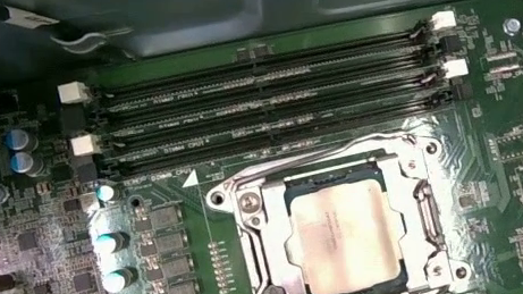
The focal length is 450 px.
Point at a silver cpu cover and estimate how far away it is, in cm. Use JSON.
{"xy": [346, 237], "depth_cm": 18.4}
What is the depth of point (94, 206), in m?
0.177
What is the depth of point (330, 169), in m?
0.186
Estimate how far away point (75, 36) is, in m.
0.159
